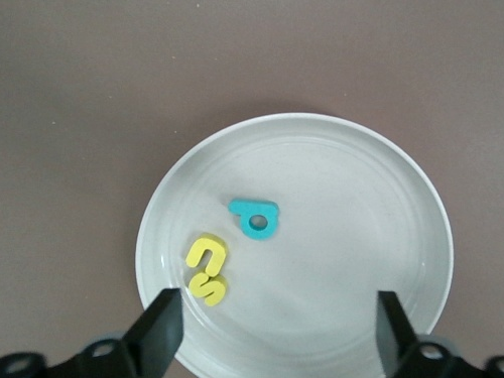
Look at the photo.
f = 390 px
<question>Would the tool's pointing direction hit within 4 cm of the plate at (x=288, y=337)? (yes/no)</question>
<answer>No</answer>
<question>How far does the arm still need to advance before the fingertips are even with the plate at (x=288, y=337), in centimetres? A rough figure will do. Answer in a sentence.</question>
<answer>The plate at (x=288, y=337) lies ahead of the gripper tips, along the gripper axis, by 10 cm.</answer>
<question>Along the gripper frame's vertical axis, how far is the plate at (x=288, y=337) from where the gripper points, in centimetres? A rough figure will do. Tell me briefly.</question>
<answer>Go 8 cm down.</answer>
